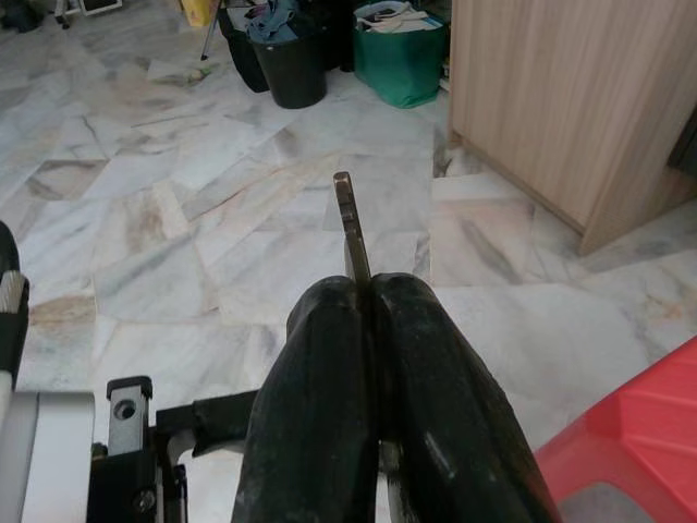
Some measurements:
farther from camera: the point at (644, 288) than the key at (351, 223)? Yes
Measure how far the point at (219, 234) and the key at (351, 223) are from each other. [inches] About 51.9 in apart.
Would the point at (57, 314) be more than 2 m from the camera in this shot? No
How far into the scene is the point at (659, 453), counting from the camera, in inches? That's 16.6 in.
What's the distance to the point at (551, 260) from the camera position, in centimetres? 111.6 cm from the camera.
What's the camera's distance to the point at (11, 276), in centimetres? It's about 12.0 cm away.
